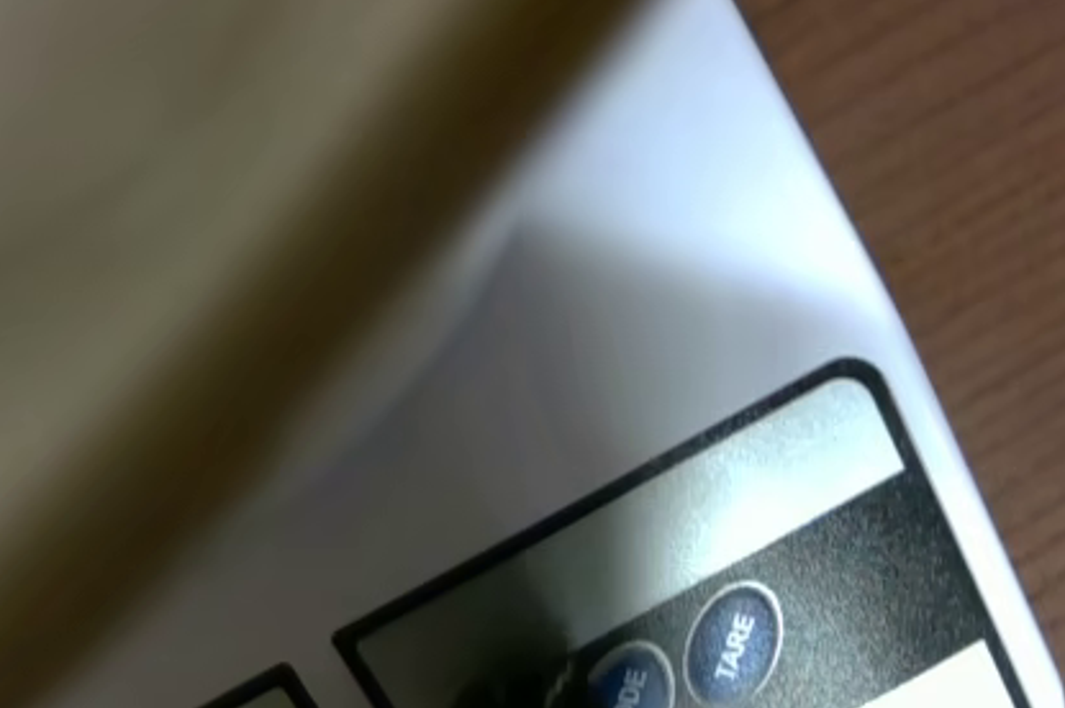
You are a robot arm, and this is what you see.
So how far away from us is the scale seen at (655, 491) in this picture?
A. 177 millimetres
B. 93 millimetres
B
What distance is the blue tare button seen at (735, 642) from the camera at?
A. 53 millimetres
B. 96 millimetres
B
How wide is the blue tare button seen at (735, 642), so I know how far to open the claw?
11 millimetres
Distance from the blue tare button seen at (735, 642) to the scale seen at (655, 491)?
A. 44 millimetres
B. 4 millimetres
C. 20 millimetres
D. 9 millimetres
C
